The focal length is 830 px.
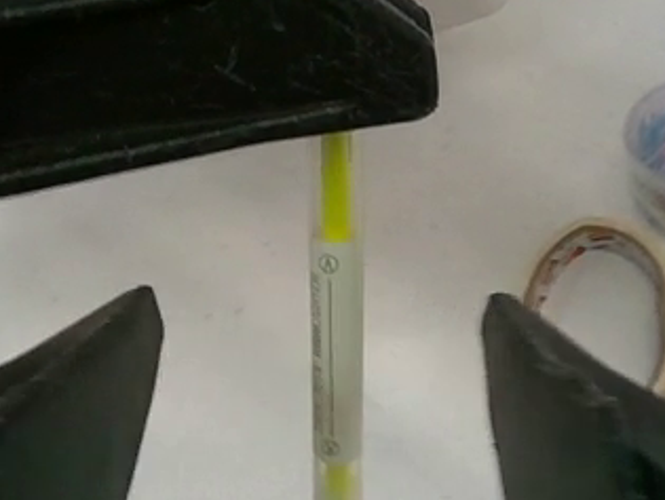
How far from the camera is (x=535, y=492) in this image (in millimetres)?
114

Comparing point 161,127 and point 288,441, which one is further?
point 288,441

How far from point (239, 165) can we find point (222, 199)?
0.084 ft

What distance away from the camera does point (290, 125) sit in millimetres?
124

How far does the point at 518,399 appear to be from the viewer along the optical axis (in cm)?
12.4

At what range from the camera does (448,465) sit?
382mm

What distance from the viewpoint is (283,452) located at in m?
0.421

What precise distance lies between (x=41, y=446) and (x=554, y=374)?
6.2cm

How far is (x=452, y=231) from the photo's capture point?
0.444m

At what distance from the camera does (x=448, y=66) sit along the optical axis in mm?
503

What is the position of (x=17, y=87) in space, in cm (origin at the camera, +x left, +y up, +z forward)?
(4.6, 2.4, 12.0)

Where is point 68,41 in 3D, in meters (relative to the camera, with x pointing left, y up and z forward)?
(0.038, 0.030, 0.118)

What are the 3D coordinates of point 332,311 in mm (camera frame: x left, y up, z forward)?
(0, -11, 146)

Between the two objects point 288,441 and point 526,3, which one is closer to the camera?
point 288,441

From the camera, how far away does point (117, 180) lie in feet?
1.892

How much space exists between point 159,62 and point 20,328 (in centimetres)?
46.6

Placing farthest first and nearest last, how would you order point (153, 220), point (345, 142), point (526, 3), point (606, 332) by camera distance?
point (153, 220)
point (526, 3)
point (606, 332)
point (345, 142)

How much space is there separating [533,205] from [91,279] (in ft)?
0.935

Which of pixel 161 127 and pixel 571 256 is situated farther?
pixel 571 256

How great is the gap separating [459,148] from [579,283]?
112 mm

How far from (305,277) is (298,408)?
7.7cm

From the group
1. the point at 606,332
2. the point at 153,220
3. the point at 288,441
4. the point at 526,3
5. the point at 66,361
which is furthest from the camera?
the point at 153,220

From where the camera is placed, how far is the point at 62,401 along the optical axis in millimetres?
103
